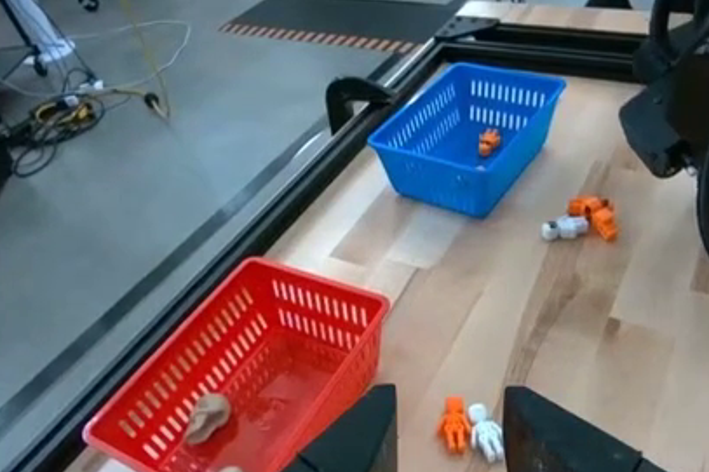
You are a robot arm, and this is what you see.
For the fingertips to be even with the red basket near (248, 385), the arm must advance 24.3 centimetres.
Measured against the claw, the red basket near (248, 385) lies left.
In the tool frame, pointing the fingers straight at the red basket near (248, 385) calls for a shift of 11.4 centimetres left and 12.1 centimetres down.
